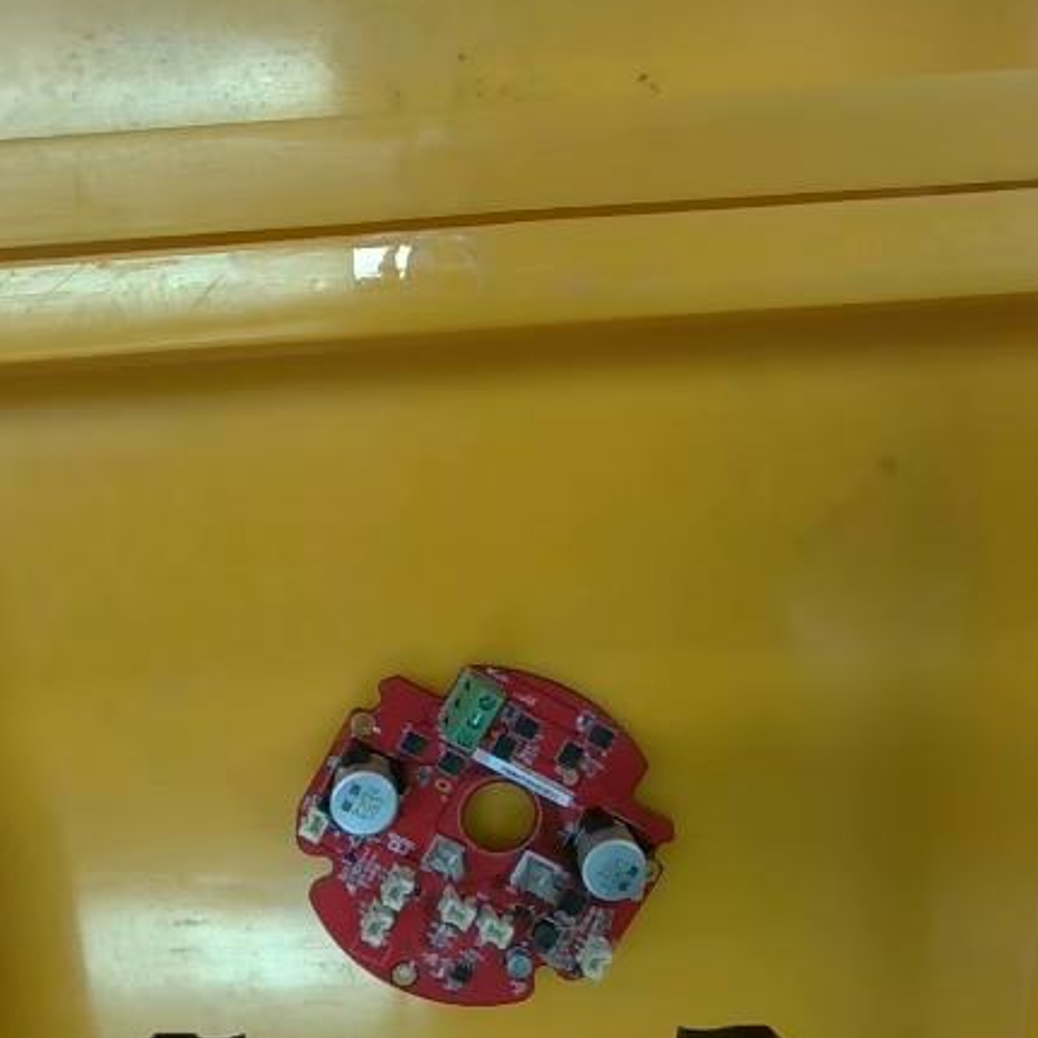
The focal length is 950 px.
**Question:** I'd like to know the width of the circuit board.
[A] 88 millimeters [B] 168 millimeters
**Answer:** [A]

